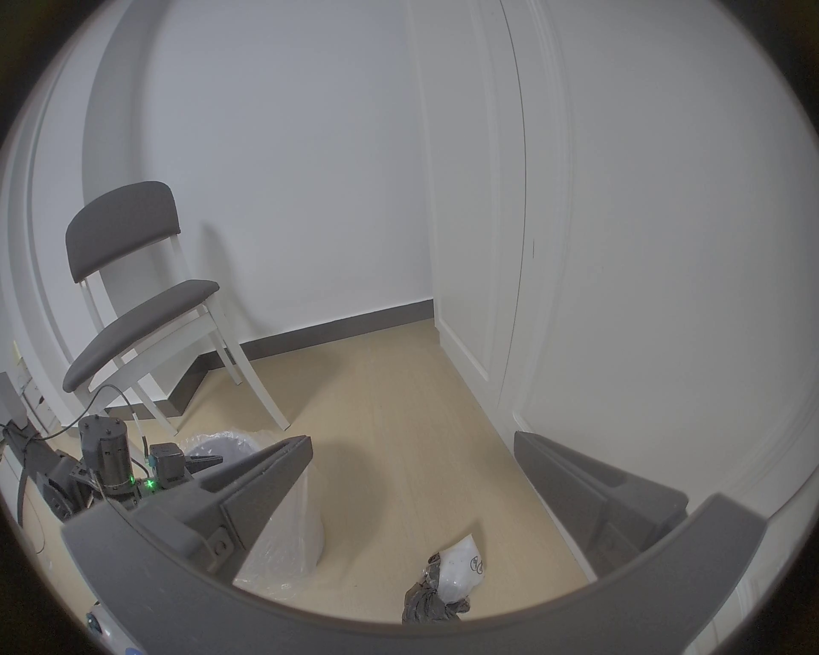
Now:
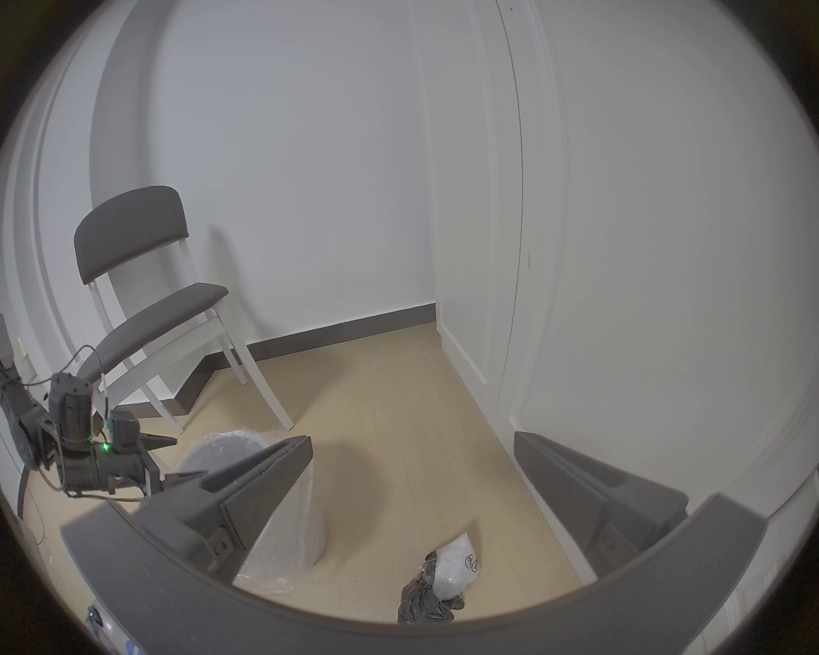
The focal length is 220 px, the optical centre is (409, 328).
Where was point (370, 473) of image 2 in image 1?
[368, 475]
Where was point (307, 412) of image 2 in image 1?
[303, 412]
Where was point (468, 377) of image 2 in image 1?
[468, 374]
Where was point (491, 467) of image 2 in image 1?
[493, 466]
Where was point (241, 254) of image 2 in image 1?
[234, 250]
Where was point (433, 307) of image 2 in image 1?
[430, 303]
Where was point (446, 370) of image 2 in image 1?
[444, 367]
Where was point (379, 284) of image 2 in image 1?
[375, 280]
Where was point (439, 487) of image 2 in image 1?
[440, 488]
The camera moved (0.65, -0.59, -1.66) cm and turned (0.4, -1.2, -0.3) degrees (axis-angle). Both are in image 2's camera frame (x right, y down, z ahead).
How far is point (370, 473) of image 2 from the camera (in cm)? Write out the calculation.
Match in image 1: (368, 475)
Lens distortion: too large to triangulate
Depth by eye ~ 45.4 cm
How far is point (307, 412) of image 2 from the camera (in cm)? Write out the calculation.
Match in image 1: (303, 412)
Lens distortion: too large to triangulate
Depth by eye ~ 62.6 cm
